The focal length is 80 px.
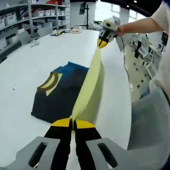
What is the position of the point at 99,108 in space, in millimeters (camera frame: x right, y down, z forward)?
(57, 92, 293)

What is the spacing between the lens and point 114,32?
0.317 m

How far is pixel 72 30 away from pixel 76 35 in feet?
1.061

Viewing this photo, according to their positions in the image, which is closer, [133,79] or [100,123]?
[100,123]

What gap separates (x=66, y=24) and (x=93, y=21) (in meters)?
1.664

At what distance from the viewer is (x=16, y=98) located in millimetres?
261

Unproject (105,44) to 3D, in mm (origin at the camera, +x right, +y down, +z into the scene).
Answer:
(102, -193, 333)

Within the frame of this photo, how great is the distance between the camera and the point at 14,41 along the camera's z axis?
1180 mm

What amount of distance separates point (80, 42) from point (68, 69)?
0.508 meters

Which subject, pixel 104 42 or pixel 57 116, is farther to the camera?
pixel 104 42

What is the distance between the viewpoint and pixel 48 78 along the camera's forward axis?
37.0cm

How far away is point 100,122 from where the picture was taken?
0.256m

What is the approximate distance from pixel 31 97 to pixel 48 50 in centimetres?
50.1

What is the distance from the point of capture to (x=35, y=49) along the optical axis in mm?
630

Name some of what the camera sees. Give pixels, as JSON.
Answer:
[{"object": "white bench", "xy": [5, 102]}]

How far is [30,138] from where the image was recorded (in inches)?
6.93

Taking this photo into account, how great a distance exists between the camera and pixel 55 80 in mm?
360
